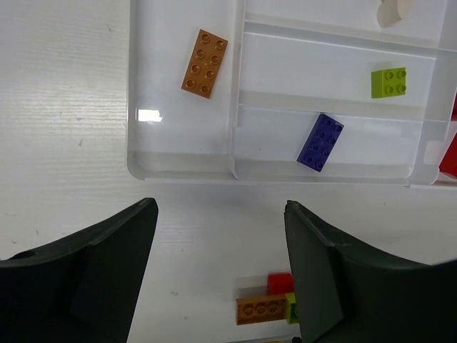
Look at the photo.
How far forward is the tray at column 300, row 58, measured from the fingertips along where the gripper points, in centimeters? Number only.
22.3
How far forward is the blue-purple lego at column 316, row 150, measured from the fingertips along where the gripper points, in centimeters? Number only.
15.2
How far forward is the orange-brown lego at column 208, row 51, measured from the fingertips along where the gripper points, in centimeters? Number only.
20.2
Tell me the sideways offset of the orange-brown lego at column 208, row 51 relative to the end effector. Give it in centimeters.
left by 1.6
How far left/right must the TCP travel to sit in line with the blue-purple lego at column 316, row 150, in centimeters?
right by 10.9
How far to the left or right of where the gripper is pointing is the tray at column 300, row 58, in centimeters?
right by 8.7
